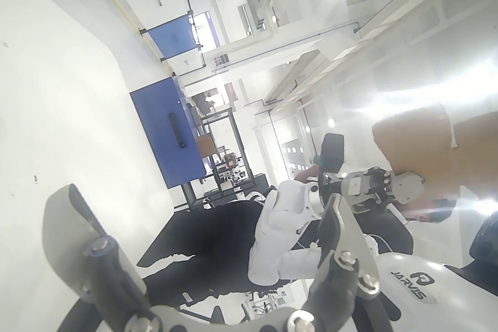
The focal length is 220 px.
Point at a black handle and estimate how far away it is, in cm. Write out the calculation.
Location: (171, 116)
Edges: (170, 113), (183, 148)
Span in pixels = √((183 − 170)² + (148 − 113)²) = 37 px
True span ≈ 13.9 cm
Distance = focal length × true span ÷ span in pixels = 220 × 13.9 ÷ 37 = 82.6 cm
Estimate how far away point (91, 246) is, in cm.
7.7
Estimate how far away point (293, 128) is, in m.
7.356
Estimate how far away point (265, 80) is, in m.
7.159
